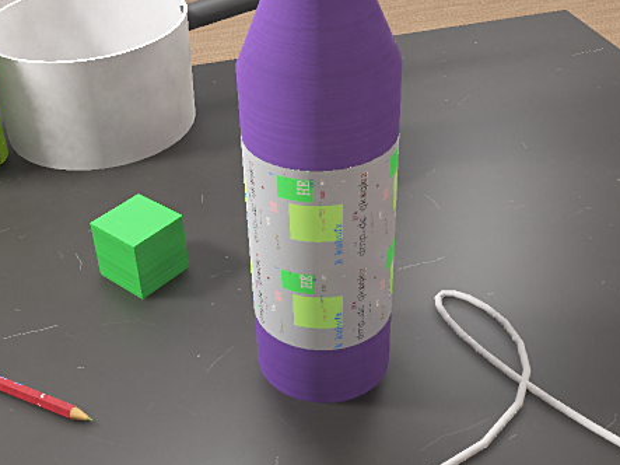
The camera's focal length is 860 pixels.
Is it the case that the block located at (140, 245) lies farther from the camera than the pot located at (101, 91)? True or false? false
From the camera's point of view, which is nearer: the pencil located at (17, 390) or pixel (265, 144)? That's pixel (265, 144).
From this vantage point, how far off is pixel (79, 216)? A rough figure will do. Somewhere near 630 mm.
